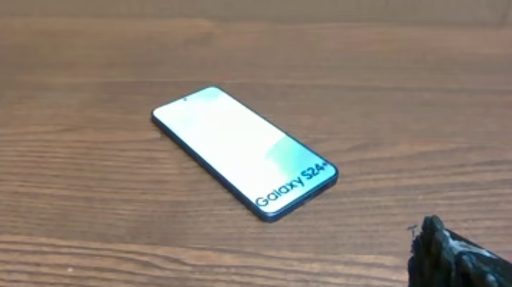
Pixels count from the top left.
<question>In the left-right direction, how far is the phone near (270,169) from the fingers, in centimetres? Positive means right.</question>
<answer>+5.6</answer>
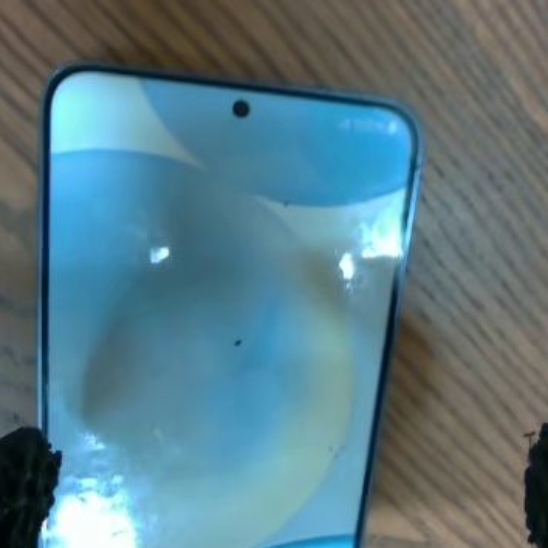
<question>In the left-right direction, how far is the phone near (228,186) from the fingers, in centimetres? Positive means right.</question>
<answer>-1.3</answer>
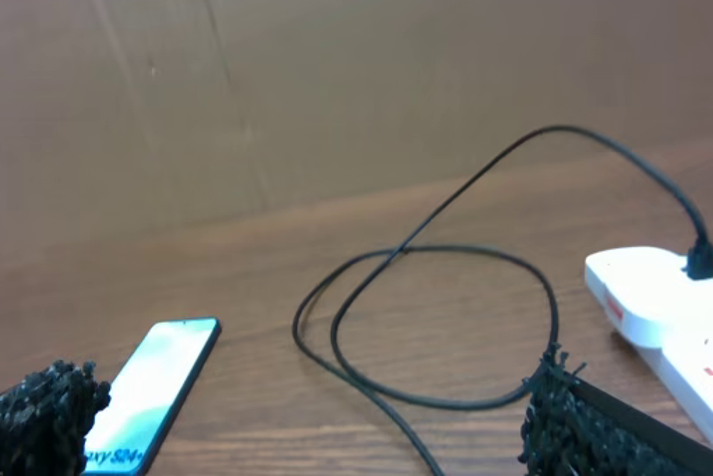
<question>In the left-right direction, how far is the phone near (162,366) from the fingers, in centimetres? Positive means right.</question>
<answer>-13.3</answer>
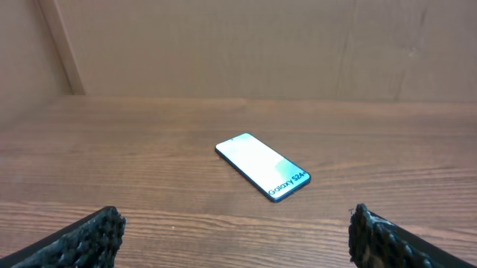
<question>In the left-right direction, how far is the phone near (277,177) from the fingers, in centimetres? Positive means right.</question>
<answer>+5.5</answer>
